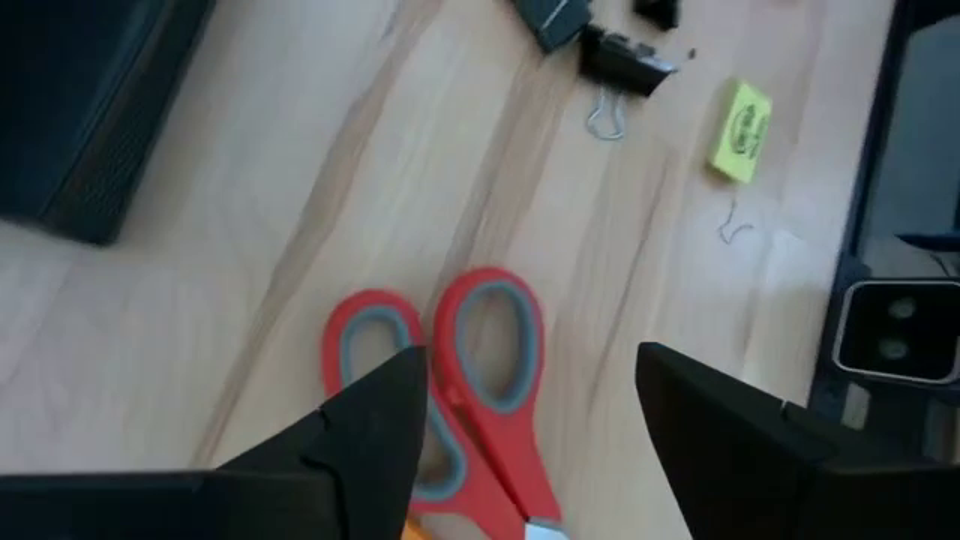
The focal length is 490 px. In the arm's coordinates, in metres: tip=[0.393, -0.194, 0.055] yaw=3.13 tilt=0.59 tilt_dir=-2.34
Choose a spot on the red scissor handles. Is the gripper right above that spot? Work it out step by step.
Red scissor handles: pixel (449, 374)
Going straight down, the gripper lands at: (446, 344)
Offset right in the picture: about 0.000 m
Offset up in the picture: about -0.010 m
Picture right, in the arm's axes = (cos(yaw), sin(yaw)) = (cos(3.13), sin(3.13)) = (-1.000, 0.012)
Picture up, in the arm's axes = (-sin(yaw), cos(yaw)) = (-0.012, -1.000)
Move = offset right * picture right + offset up * picture up = 0.000 * (-1.000, 0.012) + (-0.010) * (-0.012, -1.000) = (0.000, 0.010) m
Target = tip + move = (0.393, -0.194) + (0.000, 0.010) = (0.393, -0.184) m
Length of the move = sqrt(0.000^2 + 0.010^2) = 0.010 m
Lined up (within 0.02 m)? 0.010 < 0.02, so yes
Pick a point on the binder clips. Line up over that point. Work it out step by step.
Binder clips: pixel (623, 60)
Going straight down, the gripper lands at: (446, 344)
Offset right in the picture: about 0.074 m
Offset up in the picture: about 0.111 m
Picture right, in the arm's axes = (cos(yaw), sin(yaw)) = (cos(3.13), sin(3.13)) = (-1.000, 0.012)
Picture up, in the arm's axes = (-sin(yaw), cos(yaw)) = (-0.012, -1.000)
Move = offset right * picture right + offset up * picture up = 0.074 * (-1.000, 0.012) + 0.111 * (-0.012, -1.000) = (-0.075, -0.110) m
Target = tip + move = (0.393, -0.194) + (-0.075, -0.110) = (0.318, -0.304) m
Length of the move = sqrt((-0.075)^2 + (-0.110)^2) = 0.133 m
Lined up to begin with (within 0.02 m)? 0.133 >= 0.02, so no
